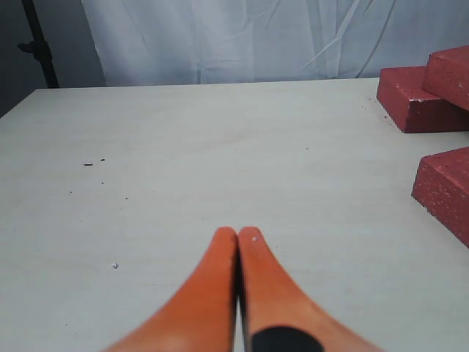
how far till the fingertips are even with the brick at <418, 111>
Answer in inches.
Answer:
~14.3 in
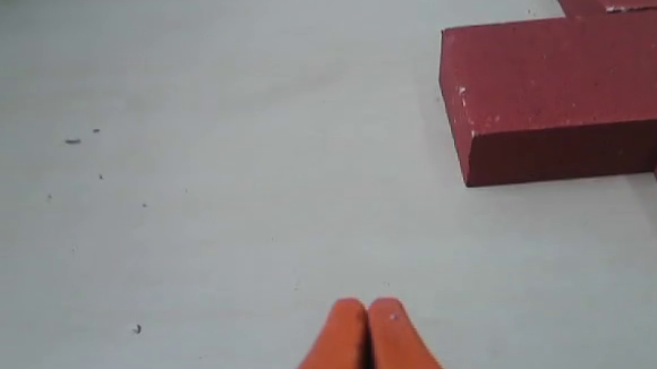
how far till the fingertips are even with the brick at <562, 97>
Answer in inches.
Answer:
~10.3 in
